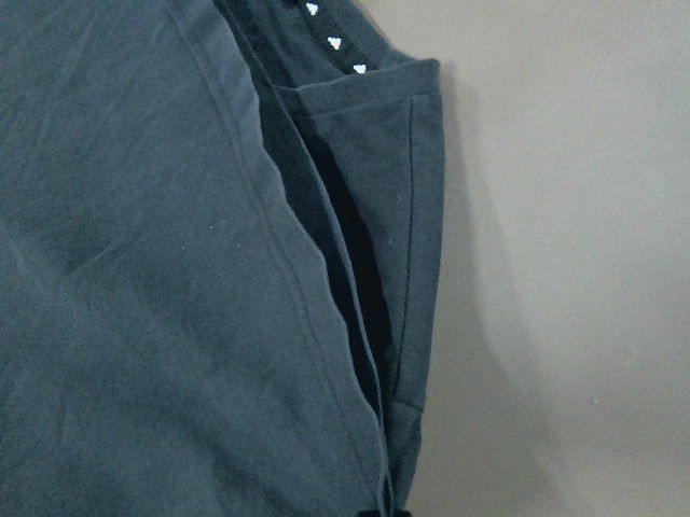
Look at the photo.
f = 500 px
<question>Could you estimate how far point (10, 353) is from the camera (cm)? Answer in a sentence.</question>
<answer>The depth of point (10, 353) is 24.1 cm.</answer>
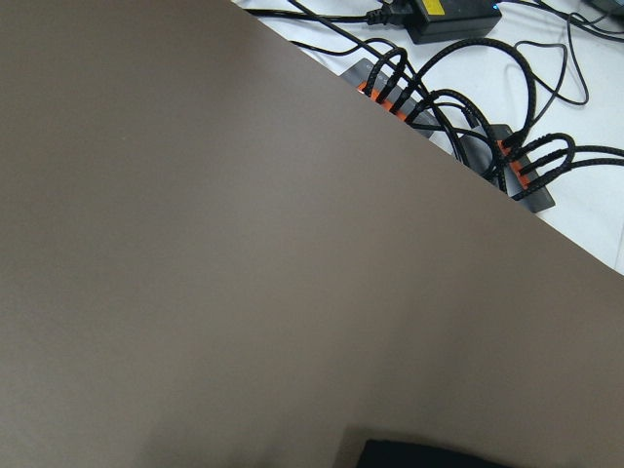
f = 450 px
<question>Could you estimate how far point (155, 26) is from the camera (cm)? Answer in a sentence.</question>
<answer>The depth of point (155, 26) is 29.7 cm.</answer>
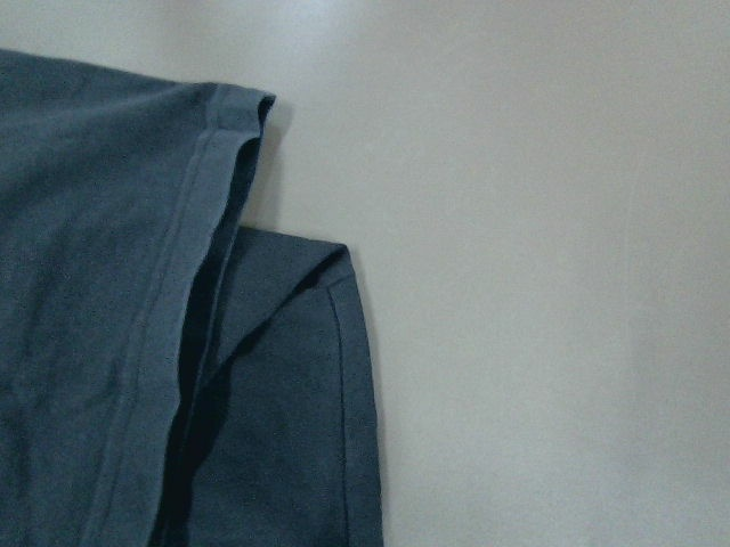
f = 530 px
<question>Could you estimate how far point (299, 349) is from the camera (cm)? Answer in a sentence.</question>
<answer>The depth of point (299, 349) is 20.5 cm.</answer>
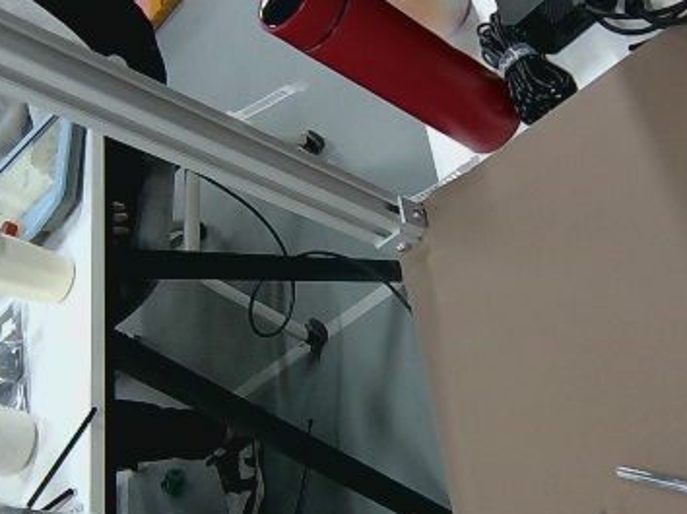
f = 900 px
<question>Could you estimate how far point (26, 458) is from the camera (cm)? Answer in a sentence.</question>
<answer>The depth of point (26, 458) is 120.9 cm.</answer>
